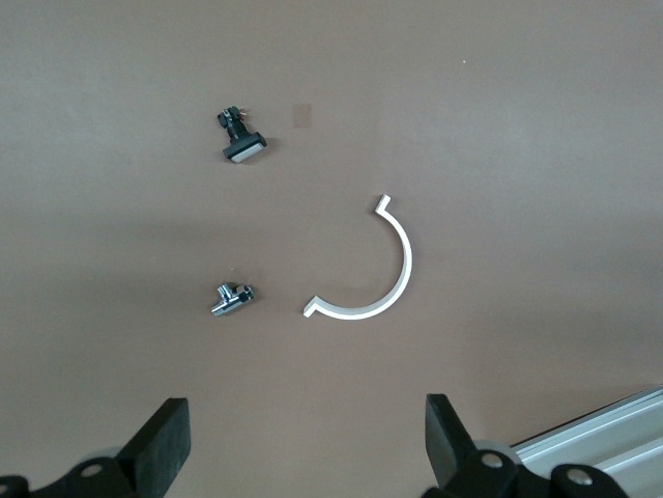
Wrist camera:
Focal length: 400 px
depth reading for the point at x=68, y=371: 57.5 cm
depth reading for the point at x=168, y=233: 53.9 cm
depth reading for the white curved strip at x=405, y=264: 53.7 cm
depth reading for the point at x=372, y=322: 56.4 cm
